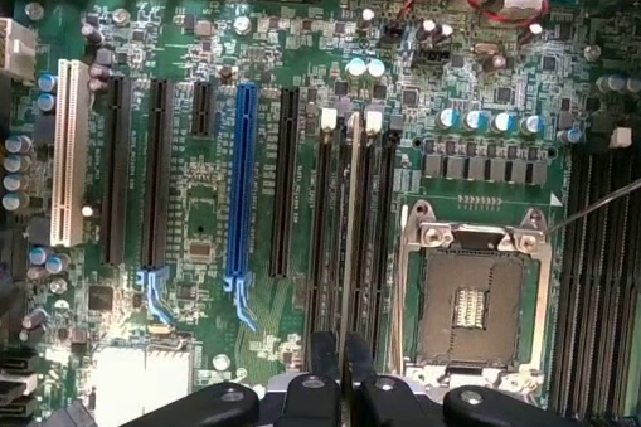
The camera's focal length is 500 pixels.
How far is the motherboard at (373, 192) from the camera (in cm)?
24.4
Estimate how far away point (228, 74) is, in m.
0.233
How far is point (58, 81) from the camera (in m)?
0.221
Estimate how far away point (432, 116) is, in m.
0.240
